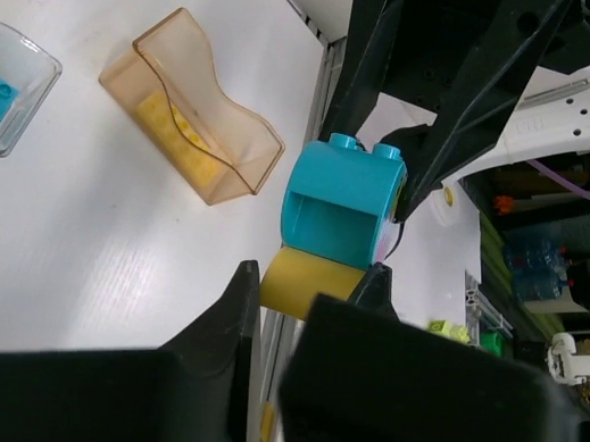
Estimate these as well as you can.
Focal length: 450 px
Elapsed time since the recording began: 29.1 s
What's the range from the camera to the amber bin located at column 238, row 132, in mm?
It's 477 mm away.
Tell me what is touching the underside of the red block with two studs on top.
The block with two studs on top is blue, not red, and a yellow block is touching its underside.
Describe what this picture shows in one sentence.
Black gripper fingers hold a yellow block and a blue block together above a white work surface with translucent bins on it, with a cluttered room in the background.
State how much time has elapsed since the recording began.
29.1 seconds have elapsed since the recording began.
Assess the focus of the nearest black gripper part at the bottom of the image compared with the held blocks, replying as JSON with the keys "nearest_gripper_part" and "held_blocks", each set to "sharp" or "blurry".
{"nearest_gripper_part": "blurry", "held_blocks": "sharp"}
